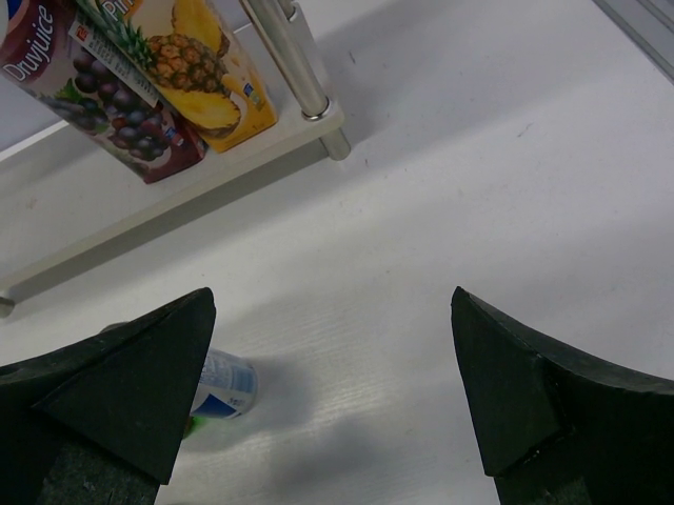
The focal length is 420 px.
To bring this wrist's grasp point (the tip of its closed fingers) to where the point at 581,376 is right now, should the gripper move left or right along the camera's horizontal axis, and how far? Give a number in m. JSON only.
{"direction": "right", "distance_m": 0.047}

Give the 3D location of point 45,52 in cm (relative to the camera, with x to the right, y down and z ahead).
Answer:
(-20.0, -13.3, 27.3)

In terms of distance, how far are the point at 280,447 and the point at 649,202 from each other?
343 millimetres

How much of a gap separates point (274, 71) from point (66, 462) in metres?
0.412

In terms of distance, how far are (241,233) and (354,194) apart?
12.6cm

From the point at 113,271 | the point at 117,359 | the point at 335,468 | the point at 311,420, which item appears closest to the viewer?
the point at 117,359

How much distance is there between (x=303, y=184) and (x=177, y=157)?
0.124 m

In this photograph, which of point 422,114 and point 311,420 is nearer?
point 311,420

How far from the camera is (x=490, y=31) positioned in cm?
43.5

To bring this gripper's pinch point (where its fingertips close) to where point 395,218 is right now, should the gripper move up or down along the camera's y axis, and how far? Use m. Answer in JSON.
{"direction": "up", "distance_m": 0.048}

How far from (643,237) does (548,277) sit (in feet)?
0.242

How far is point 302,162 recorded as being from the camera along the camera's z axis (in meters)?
0.445

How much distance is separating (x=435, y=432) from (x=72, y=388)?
27.2 centimetres

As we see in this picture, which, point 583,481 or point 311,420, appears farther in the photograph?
point 311,420

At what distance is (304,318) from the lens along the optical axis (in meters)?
0.368

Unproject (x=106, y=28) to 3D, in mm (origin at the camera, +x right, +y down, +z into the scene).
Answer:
(-163, -151, 279)

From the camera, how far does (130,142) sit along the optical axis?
354 millimetres

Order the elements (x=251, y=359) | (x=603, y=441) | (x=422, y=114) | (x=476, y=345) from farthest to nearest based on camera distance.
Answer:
(x=422, y=114) → (x=251, y=359) → (x=476, y=345) → (x=603, y=441)

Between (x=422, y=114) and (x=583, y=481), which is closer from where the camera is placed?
(x=583, y=481)

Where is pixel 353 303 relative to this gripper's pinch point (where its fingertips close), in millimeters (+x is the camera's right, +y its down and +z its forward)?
(12, 27, 209)

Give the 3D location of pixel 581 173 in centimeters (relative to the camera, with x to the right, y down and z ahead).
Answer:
(19.5, -6.4, 33.9)

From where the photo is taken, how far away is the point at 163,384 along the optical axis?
11.0cm

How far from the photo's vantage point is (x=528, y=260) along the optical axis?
12.78 inches

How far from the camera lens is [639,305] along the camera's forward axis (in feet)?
0.939

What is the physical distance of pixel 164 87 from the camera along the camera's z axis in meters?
0.326

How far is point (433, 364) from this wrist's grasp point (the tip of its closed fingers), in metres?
0.194

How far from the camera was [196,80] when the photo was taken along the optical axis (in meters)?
0.322
